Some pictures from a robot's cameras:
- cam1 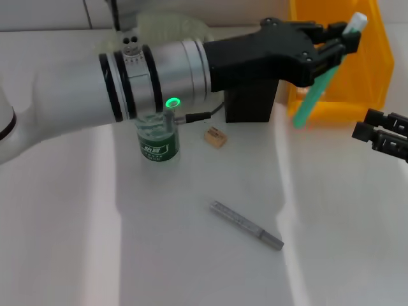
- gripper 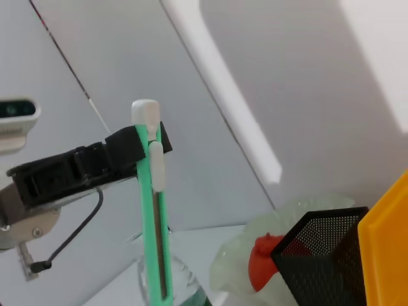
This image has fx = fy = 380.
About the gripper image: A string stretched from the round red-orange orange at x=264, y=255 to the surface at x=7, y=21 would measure 79 centimetres.
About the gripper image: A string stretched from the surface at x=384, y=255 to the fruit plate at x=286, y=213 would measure 30 centimetres.
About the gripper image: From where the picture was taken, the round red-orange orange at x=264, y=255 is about 50 centimetres away.
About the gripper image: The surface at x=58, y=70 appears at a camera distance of 94 centimetres.
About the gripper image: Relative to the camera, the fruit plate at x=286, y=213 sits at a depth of 61 centimetres.
